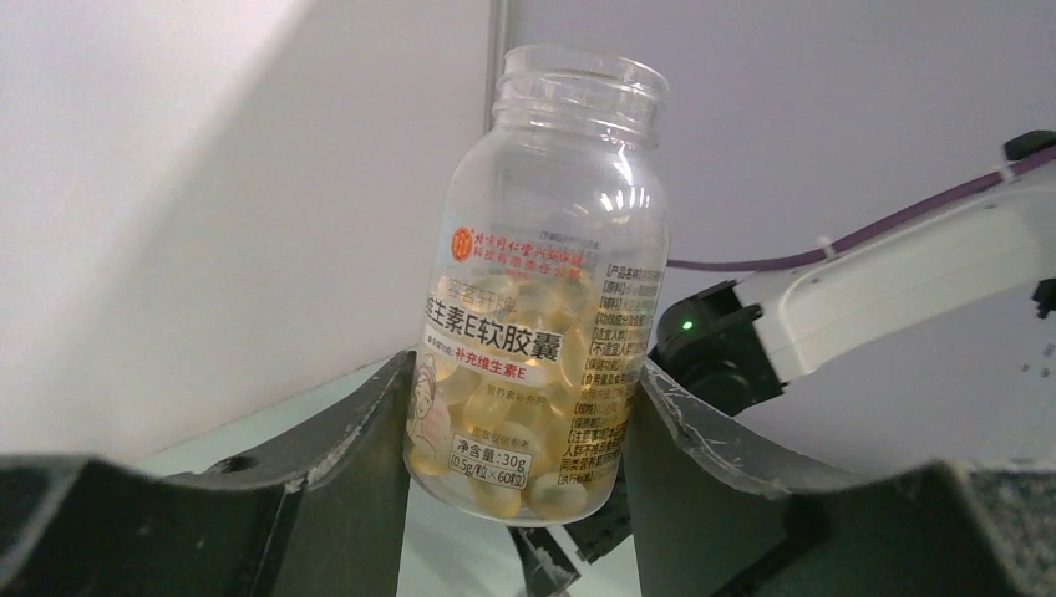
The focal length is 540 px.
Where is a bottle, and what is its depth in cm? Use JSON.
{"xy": [552, 254], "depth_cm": 9.7}
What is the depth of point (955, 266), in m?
0.296
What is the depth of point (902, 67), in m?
0.595
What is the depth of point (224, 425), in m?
0.689
